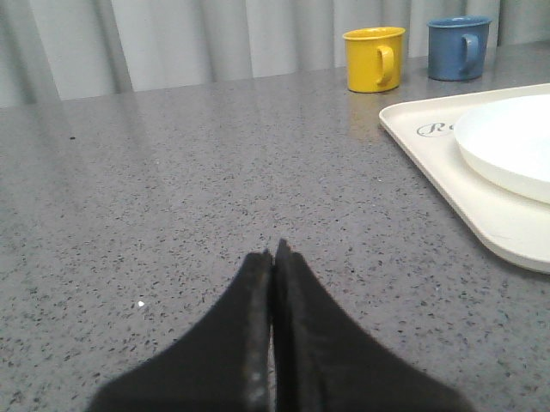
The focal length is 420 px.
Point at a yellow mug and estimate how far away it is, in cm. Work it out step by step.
Position in the image: (373, 49)
Endpoints: (347, 62), (401, 57)
Size in pixels = sqrt((401 - 347)**2 + (62 - 57)**2) = 54 px
Physical size ~ 6.7 cm
Depth = focal length * physical size / size in pixels = 420 * 6.7 / 54 = 52.1 cm
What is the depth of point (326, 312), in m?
0.086
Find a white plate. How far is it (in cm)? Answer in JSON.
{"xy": [503, 135], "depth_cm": 36.3}
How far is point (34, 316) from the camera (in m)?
0.228
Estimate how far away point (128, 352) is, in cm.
19.7
